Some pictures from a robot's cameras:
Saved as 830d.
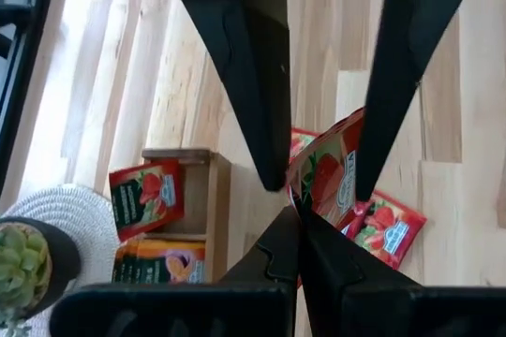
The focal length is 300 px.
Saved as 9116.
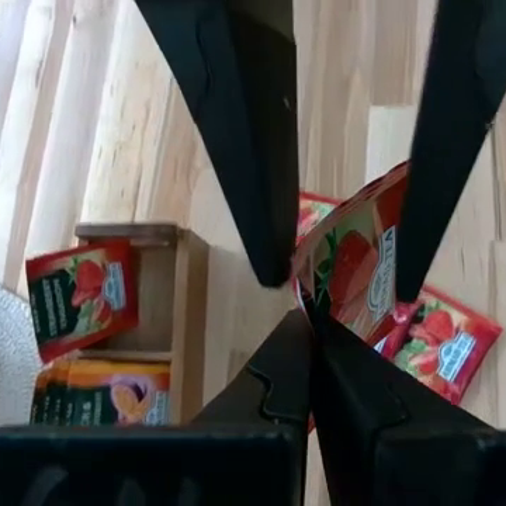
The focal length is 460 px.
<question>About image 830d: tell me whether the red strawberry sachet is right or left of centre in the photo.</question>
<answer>left</answer>
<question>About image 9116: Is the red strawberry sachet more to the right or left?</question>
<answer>left</answer>
